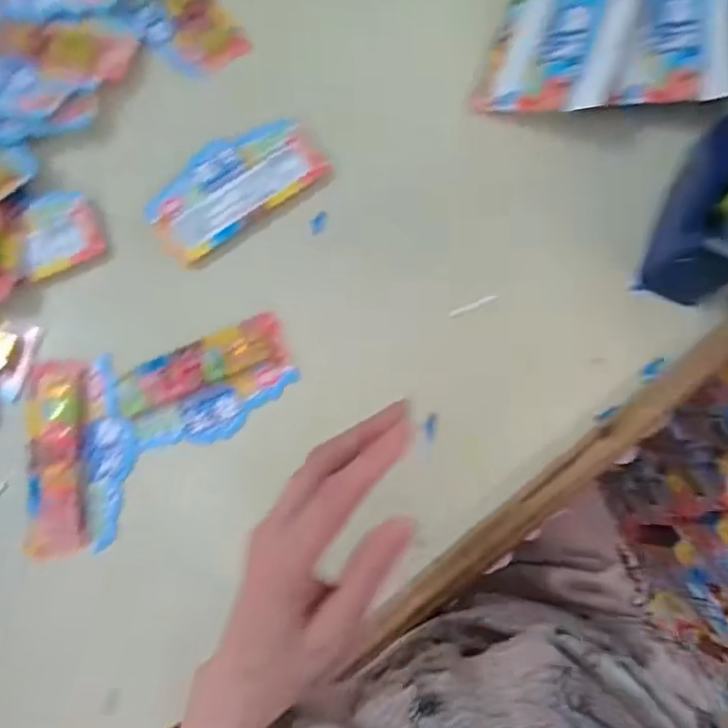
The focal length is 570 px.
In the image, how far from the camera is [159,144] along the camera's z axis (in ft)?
1.690

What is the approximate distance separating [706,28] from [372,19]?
31.2cm

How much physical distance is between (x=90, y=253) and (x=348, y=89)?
329 millimetres

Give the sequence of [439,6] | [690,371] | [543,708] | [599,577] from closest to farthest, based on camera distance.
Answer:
[543,708] → [690,371] → [599,577] → [439,6]

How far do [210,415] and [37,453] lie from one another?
13.1 cm

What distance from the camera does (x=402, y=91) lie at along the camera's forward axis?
2.081ft

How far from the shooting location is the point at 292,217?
0.604m

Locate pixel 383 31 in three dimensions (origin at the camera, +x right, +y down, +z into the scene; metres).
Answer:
(0.020, -0.351, 0.607)

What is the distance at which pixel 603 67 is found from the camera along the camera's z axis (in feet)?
1.509

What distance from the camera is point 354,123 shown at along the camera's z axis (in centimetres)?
63.3

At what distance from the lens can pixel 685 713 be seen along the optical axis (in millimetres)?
317

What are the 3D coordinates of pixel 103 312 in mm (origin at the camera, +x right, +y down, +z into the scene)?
(-215, -42, 475)

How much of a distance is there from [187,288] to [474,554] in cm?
34.3

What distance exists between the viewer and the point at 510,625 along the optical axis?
0.372 m

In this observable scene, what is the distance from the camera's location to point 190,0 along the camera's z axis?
511 millimetres

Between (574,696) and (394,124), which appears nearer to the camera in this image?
(574,696)

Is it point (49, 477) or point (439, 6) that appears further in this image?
point (439, 6)

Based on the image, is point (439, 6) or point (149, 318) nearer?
point (149, 318)

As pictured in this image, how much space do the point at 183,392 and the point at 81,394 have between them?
7.9 centimetres

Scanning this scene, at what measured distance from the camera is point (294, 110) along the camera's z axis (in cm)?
60.3

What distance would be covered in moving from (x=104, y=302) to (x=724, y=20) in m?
0.557

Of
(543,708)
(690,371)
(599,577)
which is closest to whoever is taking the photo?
(543,708)

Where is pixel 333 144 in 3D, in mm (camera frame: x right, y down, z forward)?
(-34, -241, 629)
